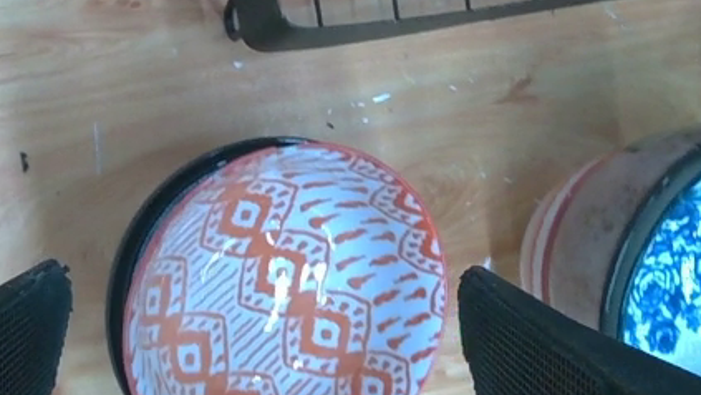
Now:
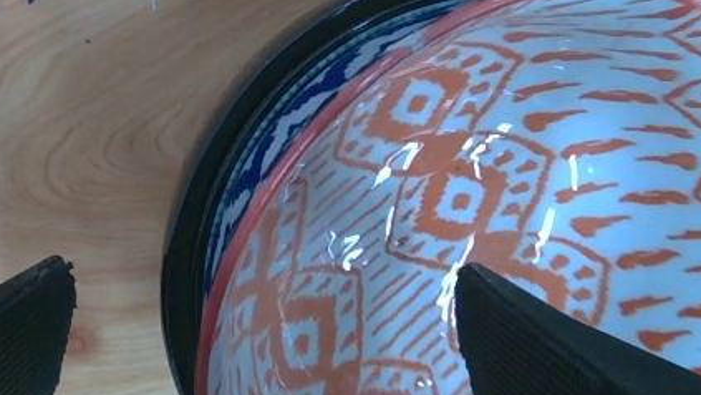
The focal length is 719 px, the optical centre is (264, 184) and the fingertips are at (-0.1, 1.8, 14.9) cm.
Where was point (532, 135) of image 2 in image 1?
[315, 230]
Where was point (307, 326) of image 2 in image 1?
[193, 348]
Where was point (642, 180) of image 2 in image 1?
[375, 251]
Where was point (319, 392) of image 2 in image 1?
[201, 388]
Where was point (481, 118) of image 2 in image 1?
[285, 222]
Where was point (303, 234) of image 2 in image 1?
[187, 292]
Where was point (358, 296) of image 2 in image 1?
[224, 332]
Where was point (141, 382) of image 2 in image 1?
out of view
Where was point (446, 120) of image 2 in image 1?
[264, 223]
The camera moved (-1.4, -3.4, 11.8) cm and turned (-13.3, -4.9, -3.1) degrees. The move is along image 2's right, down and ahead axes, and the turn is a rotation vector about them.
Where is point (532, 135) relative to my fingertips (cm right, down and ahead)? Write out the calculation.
In image 1: (315, 230)
Lens distortion: small
With the camera's turn undone = (315, 230) rotated by (13.3, 4.9, 3.1) degrees = (381, 66)
Parallax in x = 381 - 532 = -151 px
Pixels from centre = 381 - 264 = 117 px
Depth = (focal length * move right - pixels from centre * move ahead) / parallax = (719 * (-1.4) - 117 * 11.8) / (-151) = (-1006.6 - 1380.6) / (-151) = -2387.2 / (-151) = 15.8 cm
Right of the camera = (x - centre x) * depth / focal length = (532 - 264) * 15.8 / 719 = 5.9 cm
Down from the camera = (y - centre y) * depth / focal length = (135 - 184) * 15.8 / 719 = -1.1 cm
Offset = (right, down, depth) - fingertips = (5.9, -1.1, 15.8) - (-0.1, 1.8, 14.9) = (6.0, -2.9, 0.9) cm
Between the fingers? no
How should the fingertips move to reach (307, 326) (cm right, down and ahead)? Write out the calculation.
In image 1: (193, 348)
Lens distortion: small
With the camera's turn undone = (193, 348) rotated by (13.3, 4.9, 3.1) degrees = (252, 176)
Parallax in y = 176 - 326 = -150 px
Pixels from centre = 176 - 184 = -8 px
Depth = (focal length * move down - pixels from centre * move ahead) / parallax = (719 * (-3.4) - (-8) * 11.8) / (-150) = (-2444.6 - (-94.4)) / (-150) = -2350.2 / (-150) = 15.7 cm
Right of the camera = (x - centre x) * depth / focal length = (307 - 264) * 15.7 / 719 = 0.9 cm
Down from the camera = (y - centre y) * depth / focal length = (326 - 184) * 15.7 / 719 = 3.1 cm
Offset = (right, down, depth) - fingertips = (0.9, 3.1, 15.7) - (-0.1, 1.8, 14.9) = (1.0, 1.3, 0.8) cm
Between the fingers? maybe
